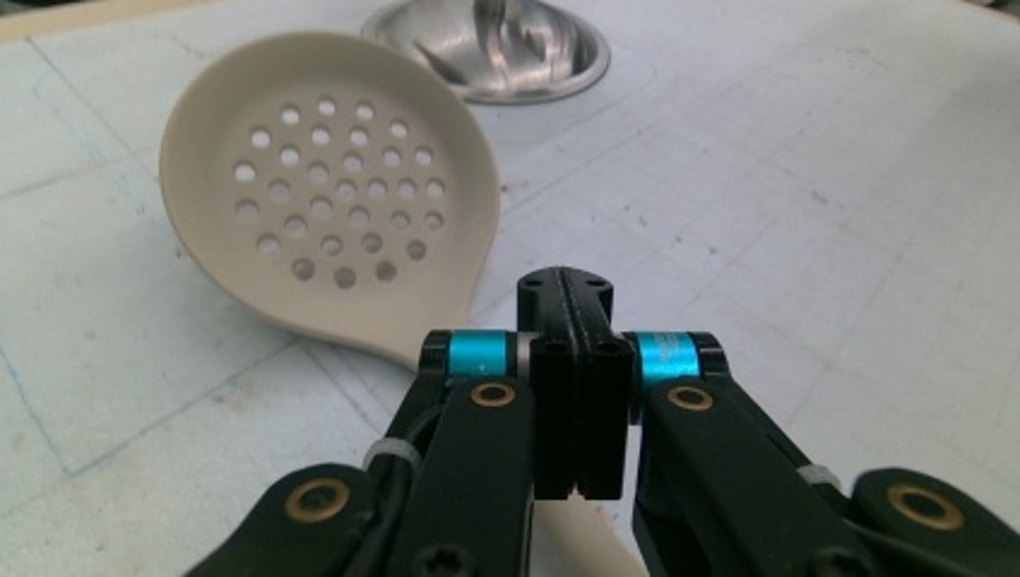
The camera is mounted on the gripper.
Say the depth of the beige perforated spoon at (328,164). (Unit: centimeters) 17.6 cm
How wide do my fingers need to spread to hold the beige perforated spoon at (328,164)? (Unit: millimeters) 101 mm
